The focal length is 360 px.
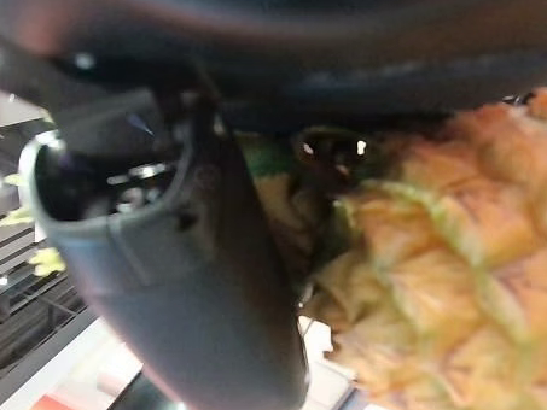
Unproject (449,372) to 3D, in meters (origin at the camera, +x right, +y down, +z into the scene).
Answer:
(0.032, 0.031, 0.062)

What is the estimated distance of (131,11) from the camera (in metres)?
0.05

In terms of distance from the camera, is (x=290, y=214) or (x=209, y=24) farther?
(x=290, y=214)

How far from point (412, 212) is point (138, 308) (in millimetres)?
51

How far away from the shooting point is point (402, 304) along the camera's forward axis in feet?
0.21

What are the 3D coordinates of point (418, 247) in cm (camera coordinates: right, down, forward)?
(2.6, 0.8, 6.5)

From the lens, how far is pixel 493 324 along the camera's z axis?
60mm

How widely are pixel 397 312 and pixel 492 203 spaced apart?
1.02 inches

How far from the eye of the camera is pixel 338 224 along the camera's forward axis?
0.239 ft

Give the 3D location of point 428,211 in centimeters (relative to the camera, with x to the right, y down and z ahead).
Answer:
(2.8, 0.1, 6.4)

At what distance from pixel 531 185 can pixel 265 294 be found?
0.05m

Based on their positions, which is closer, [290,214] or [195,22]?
[195,22]

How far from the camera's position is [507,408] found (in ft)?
0.20

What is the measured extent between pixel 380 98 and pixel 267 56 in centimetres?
2.1

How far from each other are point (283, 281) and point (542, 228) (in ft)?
0.16

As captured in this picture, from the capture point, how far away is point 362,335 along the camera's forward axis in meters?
0.07

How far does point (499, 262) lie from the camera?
0.195ft

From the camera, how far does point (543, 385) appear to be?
2.23 inches

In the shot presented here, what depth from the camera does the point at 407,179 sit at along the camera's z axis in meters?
0.07

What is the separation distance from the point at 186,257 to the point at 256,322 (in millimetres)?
21
